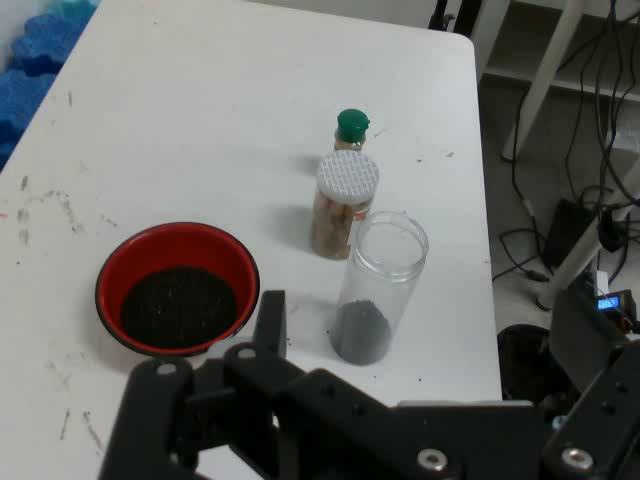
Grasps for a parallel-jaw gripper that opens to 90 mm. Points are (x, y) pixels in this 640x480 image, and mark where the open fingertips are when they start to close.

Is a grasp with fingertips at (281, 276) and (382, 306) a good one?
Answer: No

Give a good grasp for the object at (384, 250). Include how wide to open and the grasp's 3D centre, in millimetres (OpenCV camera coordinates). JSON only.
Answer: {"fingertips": [[339, 247], [431, 276]], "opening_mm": 84, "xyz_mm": [56, 20, 526]}

